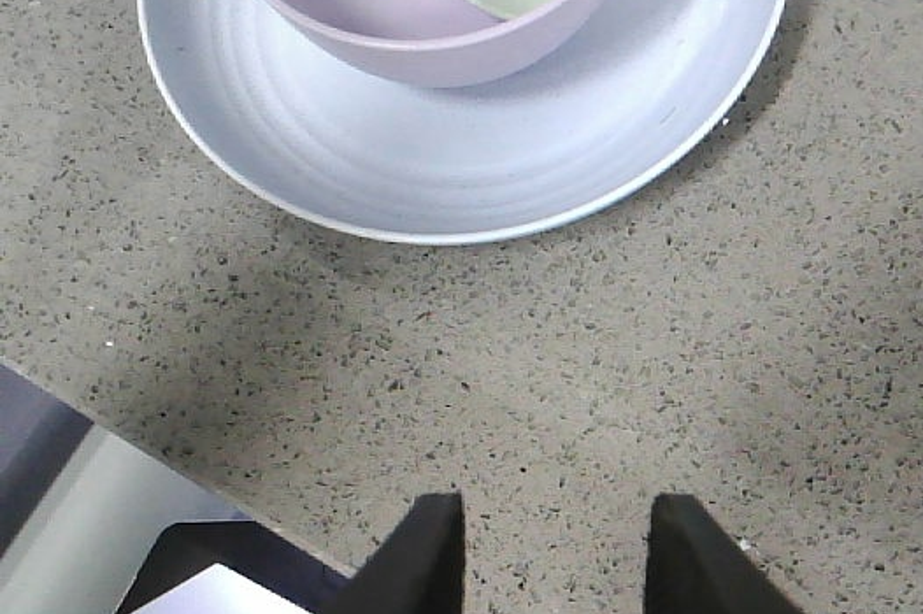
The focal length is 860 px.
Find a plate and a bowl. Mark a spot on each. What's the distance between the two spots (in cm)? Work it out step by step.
Plate: pixel (360, 153), depth ≈ 29.3 cm
Bowl: pixel (379, 7), depth ≈ 31.0 cm
Offset in the image plane ≈ 5.5 cm
Depth offset = 31.0 - 29.3 = 1.7 cm
Distance = √(offset in the image plane² + depth offset²) = √(5.5² + 1.7²) = 5.8 cm
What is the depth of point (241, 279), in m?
0.29
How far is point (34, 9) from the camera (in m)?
0.33
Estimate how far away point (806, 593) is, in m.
0.25
